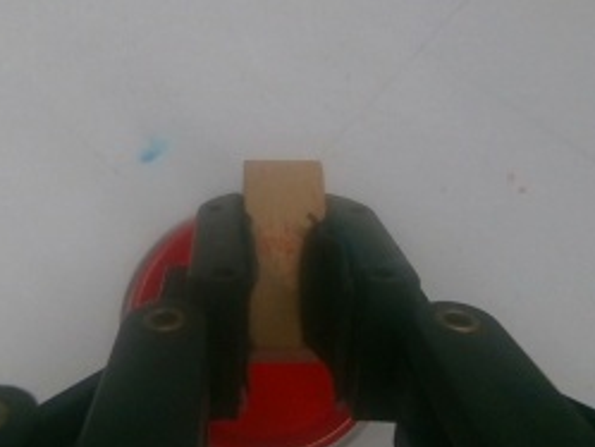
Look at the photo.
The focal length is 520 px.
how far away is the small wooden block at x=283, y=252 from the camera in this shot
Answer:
around 10 centimeters
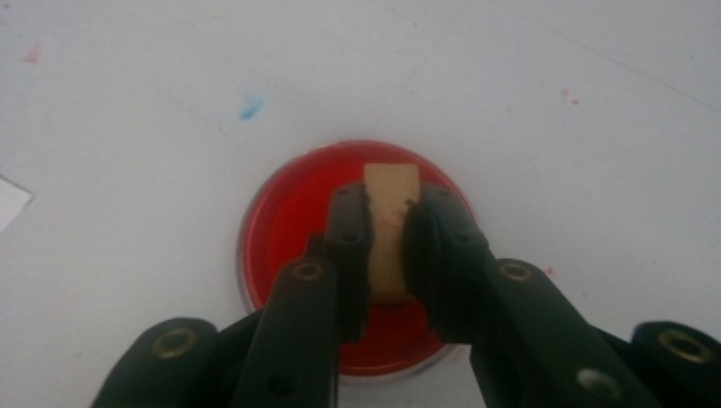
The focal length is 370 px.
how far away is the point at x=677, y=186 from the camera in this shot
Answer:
around 15 centimeters
